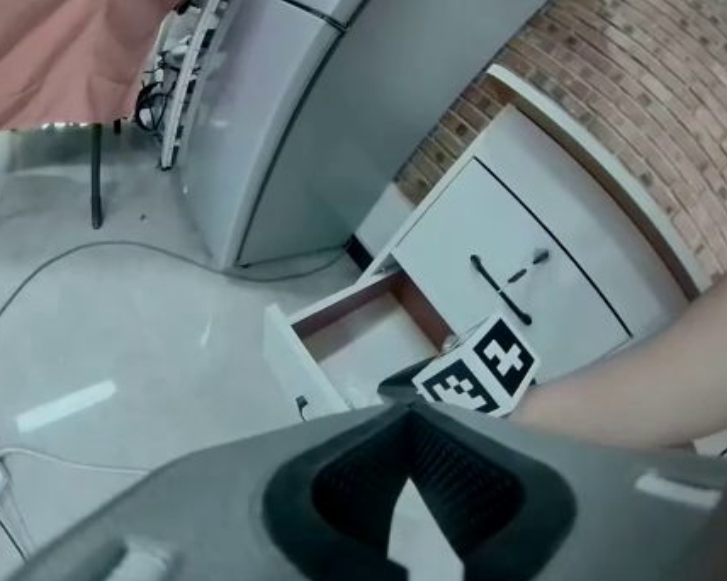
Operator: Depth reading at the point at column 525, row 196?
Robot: about 10.2 inches
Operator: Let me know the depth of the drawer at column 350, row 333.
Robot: about 19.2 inches
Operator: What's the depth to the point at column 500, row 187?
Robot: about 10.9 inches
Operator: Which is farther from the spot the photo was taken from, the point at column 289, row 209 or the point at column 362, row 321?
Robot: the point at column 289, row 209
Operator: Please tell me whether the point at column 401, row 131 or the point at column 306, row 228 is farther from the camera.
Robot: the point at column 306, row 228
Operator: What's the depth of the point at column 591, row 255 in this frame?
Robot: about 8.8 inches
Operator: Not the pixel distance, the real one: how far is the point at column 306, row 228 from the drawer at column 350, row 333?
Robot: about 20.5 inches
